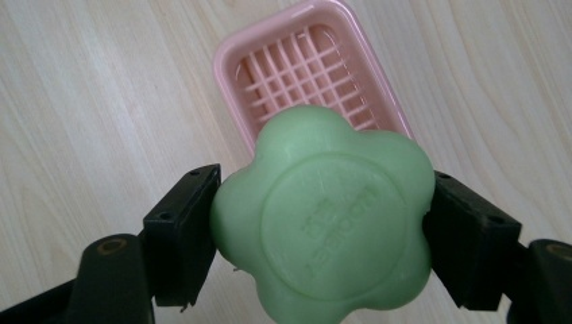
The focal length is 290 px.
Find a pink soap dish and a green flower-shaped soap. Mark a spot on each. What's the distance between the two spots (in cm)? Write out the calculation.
Pink soap dish: pixel (304, 66), depth ≈ 17.8 cm
Green flower-shaped soap: pixel (324, 219), depth ≈ 7.0 cm
Gap in the image plane ≈ 7.1 cm
Depth gap = 17.8 − 7.0 = 10.8 cm
Distance = √(gap in the image plane² + depth gap²) = √(7.1² + 10.8²) = 12.9 cm
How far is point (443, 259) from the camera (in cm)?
7.8
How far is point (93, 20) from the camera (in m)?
0.187
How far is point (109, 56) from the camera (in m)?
0.188
